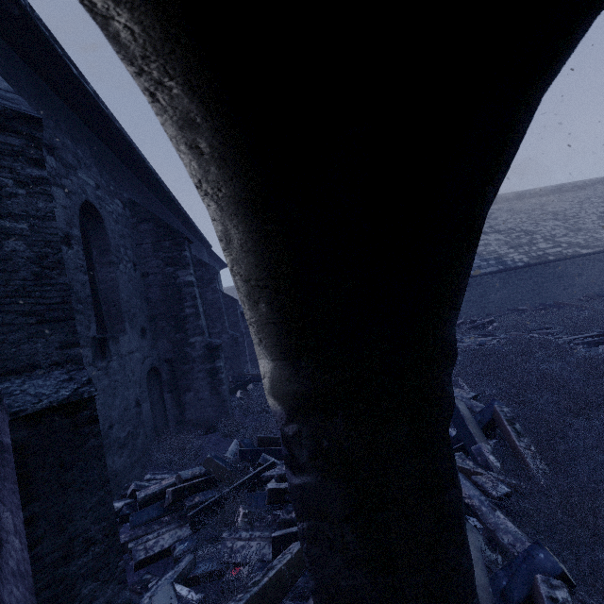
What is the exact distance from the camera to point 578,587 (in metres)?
2.01

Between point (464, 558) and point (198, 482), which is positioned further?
point (198, 482)

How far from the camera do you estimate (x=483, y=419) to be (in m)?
4.44

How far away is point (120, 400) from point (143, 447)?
1228 millimetres

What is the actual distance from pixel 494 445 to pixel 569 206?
26783mm

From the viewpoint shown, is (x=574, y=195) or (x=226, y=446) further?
(x=574, y=195)

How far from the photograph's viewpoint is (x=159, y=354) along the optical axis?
7.56 m

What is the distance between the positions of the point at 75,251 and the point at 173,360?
11.3ft

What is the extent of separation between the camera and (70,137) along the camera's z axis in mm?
5617

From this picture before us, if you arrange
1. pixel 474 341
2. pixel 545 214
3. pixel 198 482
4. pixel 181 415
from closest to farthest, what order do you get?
pixel 198 482, pixel 181 415, pixel 474 341, pixel 545 214

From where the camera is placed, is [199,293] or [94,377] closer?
[94,377]

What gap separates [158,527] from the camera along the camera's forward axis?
3896 mm

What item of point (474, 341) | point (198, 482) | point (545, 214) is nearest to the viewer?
point (198, 482)

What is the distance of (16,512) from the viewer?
242cm

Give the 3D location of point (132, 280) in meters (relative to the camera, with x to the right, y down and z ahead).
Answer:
(-3.94, -0.49, 7.02)

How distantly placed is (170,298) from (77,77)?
450 centimetres

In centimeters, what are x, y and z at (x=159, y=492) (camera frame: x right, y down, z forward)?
(-211, 280, 445)

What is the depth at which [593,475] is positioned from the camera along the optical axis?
3010mm

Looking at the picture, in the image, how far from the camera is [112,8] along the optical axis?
0.41 metres

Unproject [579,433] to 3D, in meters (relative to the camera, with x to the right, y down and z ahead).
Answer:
(3.61, 1.71, 3.92)

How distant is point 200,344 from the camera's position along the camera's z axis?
7656 millimetres

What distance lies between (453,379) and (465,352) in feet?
11.9

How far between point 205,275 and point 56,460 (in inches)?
386
